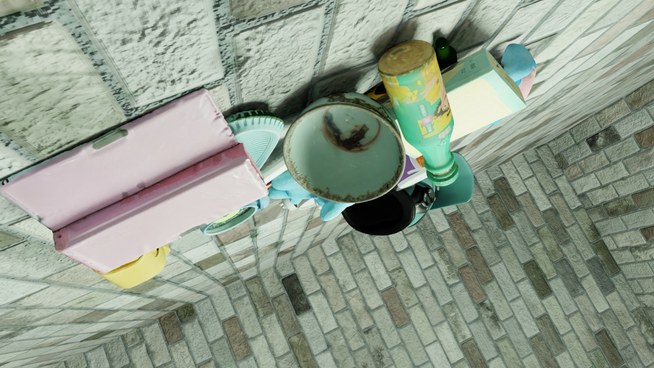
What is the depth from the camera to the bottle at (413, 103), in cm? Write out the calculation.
Edge pixels: (401, 42), (448, 184)
True size across the view ~ 19.4 cm
Apparent size = sqrt((448 - 401)**2 + (184 - 42)**2) = 150 px
Focal length ~ 470 px
Depth = focal length * true size / apparent size = 470 * 19.4 / 150 = 60.8 cm
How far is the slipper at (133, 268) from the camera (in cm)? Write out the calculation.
Edge pixels: (95, 272), (169, 245)
True size across the view ~ 14.1 cm
Apparent size = sqrt((169 - 95)**2 + (272 - 245)**2) = 79 px
Depth = focal length * true size / apparent size = 470 * 14.1 / 79 = 83.9 cm
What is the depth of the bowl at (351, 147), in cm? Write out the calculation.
Edge pixels: (283, 149), (404, 149)
True size across the view ~ 16.4 cm
Apparent size = 404 - 283 = 121 px
Depth = focal length * true size / apparent size = 470 * 16.4 / 121 = 63.7 cm
